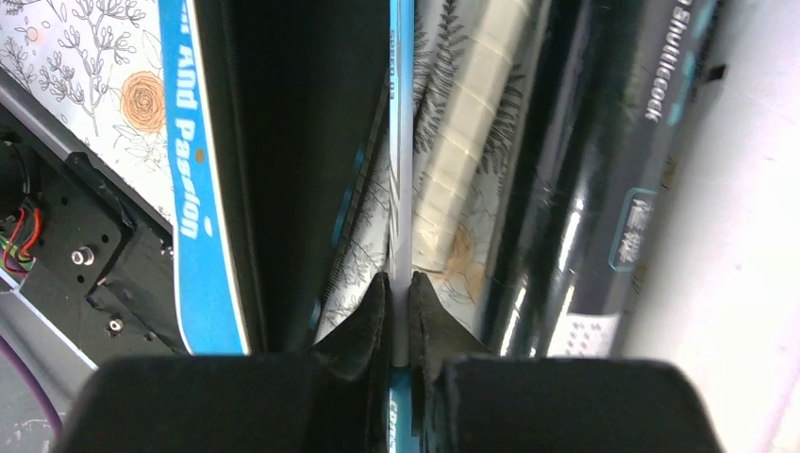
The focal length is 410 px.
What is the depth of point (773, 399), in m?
0.166
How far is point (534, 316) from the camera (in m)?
0.180
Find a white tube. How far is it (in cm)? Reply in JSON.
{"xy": [481, 77], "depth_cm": 20.0}
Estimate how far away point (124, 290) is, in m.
0.293
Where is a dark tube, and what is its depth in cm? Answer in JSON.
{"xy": [615, 70], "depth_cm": 15.7}
